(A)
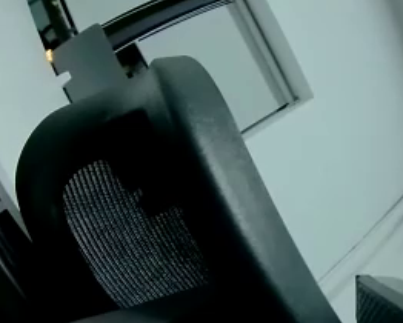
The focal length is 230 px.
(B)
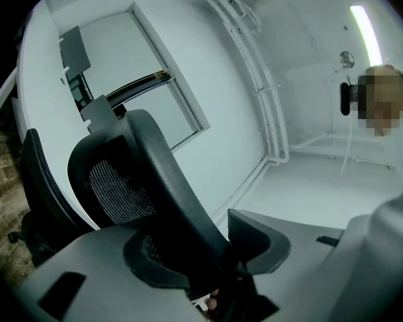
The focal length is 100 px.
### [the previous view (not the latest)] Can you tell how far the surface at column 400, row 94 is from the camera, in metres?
roughly 1.21 m

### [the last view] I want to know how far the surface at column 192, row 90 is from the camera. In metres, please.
roughly 1.00 m

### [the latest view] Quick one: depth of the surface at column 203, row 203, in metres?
roughly 1.29 m

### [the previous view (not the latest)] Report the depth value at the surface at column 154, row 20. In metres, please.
roughly 1.20 m

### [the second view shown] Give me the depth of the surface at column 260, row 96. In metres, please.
roughly 1.32 m

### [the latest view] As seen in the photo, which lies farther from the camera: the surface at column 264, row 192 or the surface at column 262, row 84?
the surface at column 264, row 192

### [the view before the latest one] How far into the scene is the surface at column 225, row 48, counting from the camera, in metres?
roughly 1.25 m

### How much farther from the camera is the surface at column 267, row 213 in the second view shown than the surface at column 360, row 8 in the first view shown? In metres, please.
0.20 m

